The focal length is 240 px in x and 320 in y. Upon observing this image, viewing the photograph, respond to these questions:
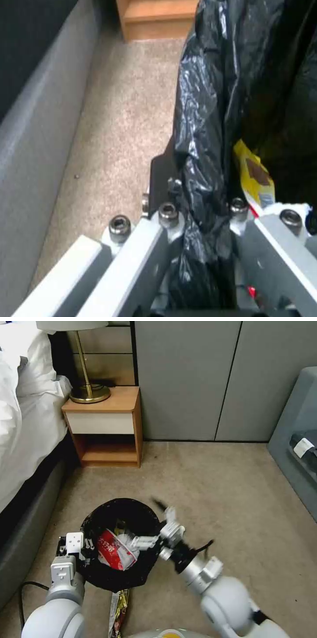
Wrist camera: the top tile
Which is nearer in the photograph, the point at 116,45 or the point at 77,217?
the point at 77,217

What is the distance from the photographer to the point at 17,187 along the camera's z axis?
40.0cm

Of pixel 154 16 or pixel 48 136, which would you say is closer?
pixel 48 136

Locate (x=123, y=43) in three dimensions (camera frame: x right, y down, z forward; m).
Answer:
(-0.122, -0.297, 0.805)

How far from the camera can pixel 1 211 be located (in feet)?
1.20

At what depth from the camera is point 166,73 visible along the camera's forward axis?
0.70 m

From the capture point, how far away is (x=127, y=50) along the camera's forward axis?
78.0 centimetres

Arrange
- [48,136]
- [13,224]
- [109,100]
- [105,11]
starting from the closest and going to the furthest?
[13,224], [48,136], [109,100], [105,11]

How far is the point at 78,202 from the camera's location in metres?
0.52

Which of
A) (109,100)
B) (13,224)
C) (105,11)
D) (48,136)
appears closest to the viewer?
(13,224)

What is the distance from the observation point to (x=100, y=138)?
1.977 feet

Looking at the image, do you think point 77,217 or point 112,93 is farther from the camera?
point 112,93

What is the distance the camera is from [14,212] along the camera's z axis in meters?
0.40

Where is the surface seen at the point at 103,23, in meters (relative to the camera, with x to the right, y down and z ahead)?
(-0.202, -0.372, 0.853)

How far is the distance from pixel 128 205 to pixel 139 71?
0.35m

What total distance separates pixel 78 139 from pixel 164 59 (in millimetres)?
320

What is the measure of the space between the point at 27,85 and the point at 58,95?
87 mm

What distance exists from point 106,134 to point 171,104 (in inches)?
7.16

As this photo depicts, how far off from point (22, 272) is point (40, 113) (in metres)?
0.23

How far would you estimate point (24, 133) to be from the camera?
1.347 feet

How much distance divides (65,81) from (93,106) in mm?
120

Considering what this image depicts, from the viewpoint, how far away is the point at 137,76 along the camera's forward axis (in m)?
0.71

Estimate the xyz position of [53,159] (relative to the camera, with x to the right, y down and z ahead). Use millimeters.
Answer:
(-230, 1, 510)
